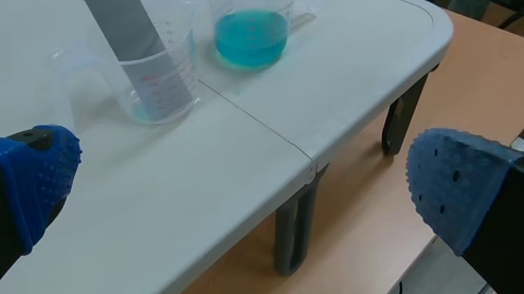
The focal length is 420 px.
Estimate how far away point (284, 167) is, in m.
0.343
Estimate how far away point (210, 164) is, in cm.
35.2
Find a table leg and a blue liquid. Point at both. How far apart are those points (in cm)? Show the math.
Table leg: at (294, 214), depth ≈ 41.2 cm
Blue liquid: at (250, 38), depth ≈ 40.8 cm
Gap in the image plane ≈ 17.9 cm
Depth gap = 41.2 - 40.8 = 0.4 cm
Total distance = sqrt(gap in the image plane^2 + depth gap^2) = sqrt(17.9^2 + 0.4^2) = 17.9 cm
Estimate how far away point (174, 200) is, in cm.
33.2
